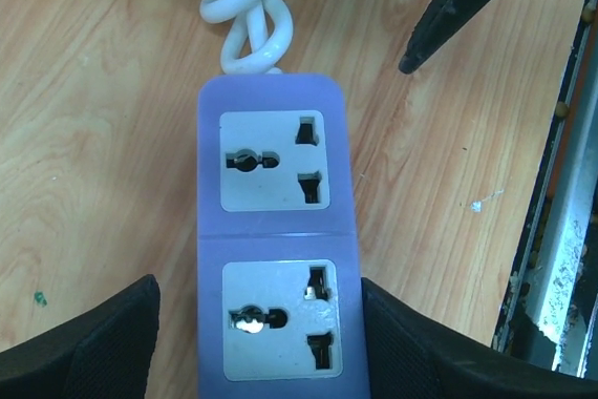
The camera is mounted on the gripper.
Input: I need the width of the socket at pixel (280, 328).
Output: To fit around the socket at pixel (280, 328), the fingers should spread 3.3 cm.
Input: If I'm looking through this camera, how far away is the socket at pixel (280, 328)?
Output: The picture puts the socket at pixel (280, 328) at a depth of 13.0 cm.
